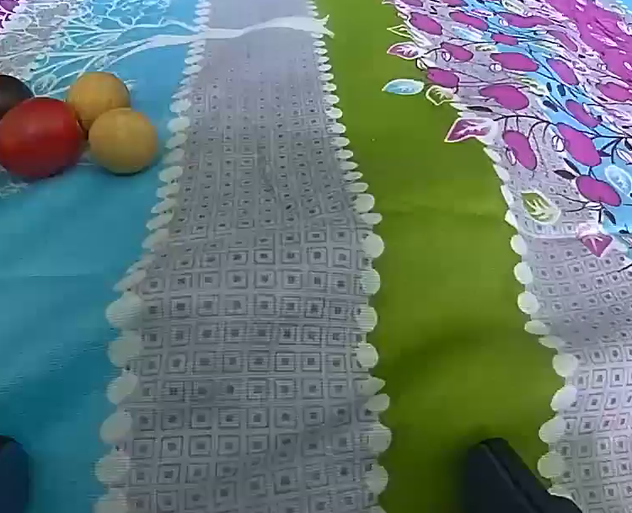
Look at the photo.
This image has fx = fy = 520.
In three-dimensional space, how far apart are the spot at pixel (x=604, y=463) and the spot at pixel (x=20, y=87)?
8.3 inches.
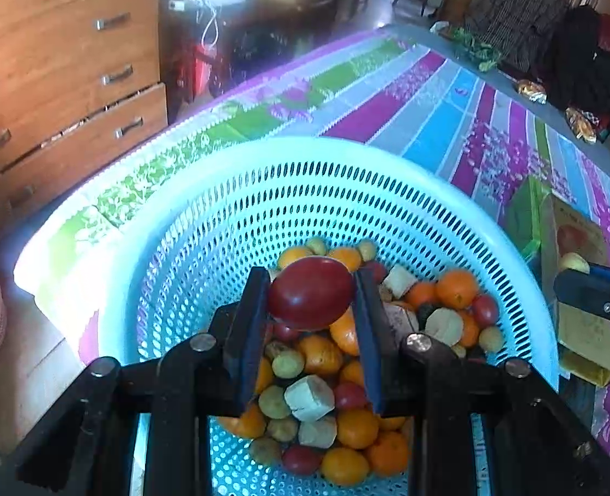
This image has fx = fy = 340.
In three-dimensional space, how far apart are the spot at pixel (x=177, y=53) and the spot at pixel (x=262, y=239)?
43.8 inches.
